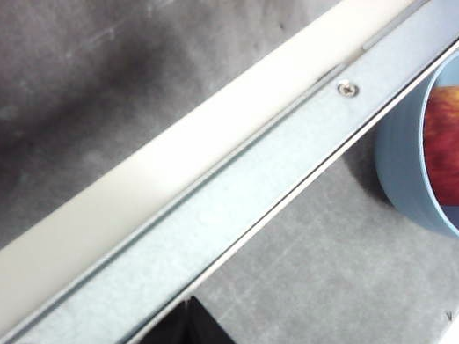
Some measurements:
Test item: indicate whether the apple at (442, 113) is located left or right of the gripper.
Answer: right
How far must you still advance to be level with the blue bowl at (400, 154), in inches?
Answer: 5.3 in
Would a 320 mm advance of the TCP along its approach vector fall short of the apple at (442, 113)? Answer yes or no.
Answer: no
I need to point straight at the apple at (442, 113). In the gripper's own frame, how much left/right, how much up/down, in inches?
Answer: 5.8 in right, then 1.7 in up
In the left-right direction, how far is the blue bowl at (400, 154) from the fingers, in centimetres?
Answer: 12.8 cm right
